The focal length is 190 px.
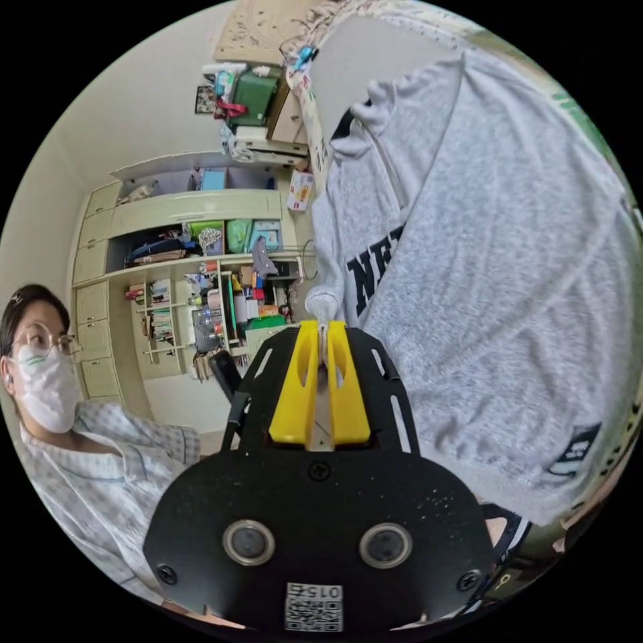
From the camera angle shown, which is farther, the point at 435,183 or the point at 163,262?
the point at 163,262

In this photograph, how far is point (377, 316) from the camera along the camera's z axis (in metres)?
0.283

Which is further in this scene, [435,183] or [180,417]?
[180,417]

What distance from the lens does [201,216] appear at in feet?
5.025

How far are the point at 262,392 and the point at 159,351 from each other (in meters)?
2.639

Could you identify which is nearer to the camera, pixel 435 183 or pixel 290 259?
pixel 435 183

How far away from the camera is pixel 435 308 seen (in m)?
0.198

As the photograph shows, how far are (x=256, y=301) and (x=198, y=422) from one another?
6.094 ft

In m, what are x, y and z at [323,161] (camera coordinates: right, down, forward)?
(0.000, -0.482, 0.422)

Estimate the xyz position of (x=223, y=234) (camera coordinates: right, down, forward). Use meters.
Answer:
(-1.055, -0.991, 1.690)

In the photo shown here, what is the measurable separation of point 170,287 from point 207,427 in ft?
6.250

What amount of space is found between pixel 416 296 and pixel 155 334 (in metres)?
2.685

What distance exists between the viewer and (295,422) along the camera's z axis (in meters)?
0.063

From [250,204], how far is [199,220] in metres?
0.571

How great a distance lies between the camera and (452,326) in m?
0.179

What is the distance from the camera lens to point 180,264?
152.5cm

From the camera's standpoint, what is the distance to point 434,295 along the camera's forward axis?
19.9cm

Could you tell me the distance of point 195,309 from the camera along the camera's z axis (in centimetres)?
198.9

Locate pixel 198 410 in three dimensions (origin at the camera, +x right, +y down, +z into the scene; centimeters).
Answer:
(-167.8, 111.6, 207.6)

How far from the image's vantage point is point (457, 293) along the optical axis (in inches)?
6.75

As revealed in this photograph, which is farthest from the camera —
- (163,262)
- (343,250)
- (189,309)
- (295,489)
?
(189,309)

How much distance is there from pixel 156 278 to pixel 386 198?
2.518 metres

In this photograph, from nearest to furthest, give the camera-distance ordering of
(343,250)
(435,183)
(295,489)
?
(295,489) → (435,183) → (343,250)
